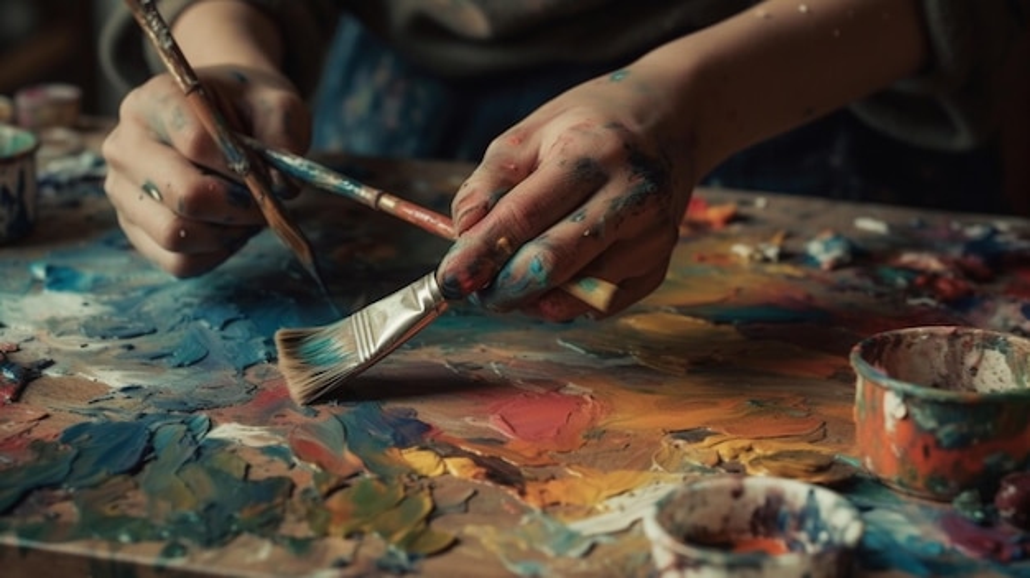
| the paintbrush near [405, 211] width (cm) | 0.8 |
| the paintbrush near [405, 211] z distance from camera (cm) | 92.1 |
